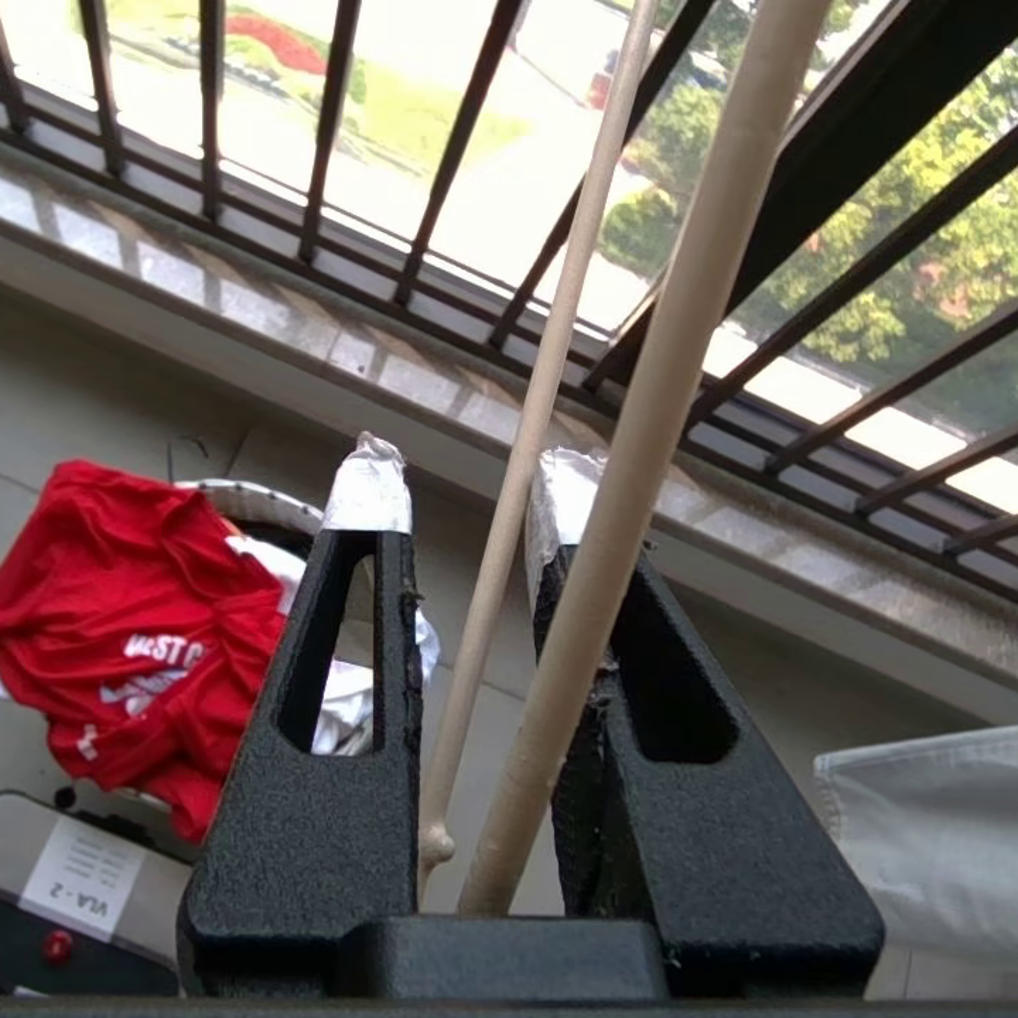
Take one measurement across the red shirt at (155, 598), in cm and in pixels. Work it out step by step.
True size ≈ 30.9 cm
Edge pixels: (64, 765), (209, 501)
Size in pixels = √((209 − 64)² + (765 − 501)²) = 301 px
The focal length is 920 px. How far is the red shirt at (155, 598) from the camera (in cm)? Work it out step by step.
Depth = focal length × true size / size in pixels = 920 × 30.9 / 301 = 94.4 cm
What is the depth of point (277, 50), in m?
0.904
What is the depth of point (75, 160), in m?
1.134
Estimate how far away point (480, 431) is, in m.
1.181
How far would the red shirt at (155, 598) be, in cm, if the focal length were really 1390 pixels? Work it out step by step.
Depth = focal length × true size / size in pixels = 1390 × 30.9 / 301 = 142.7 cm
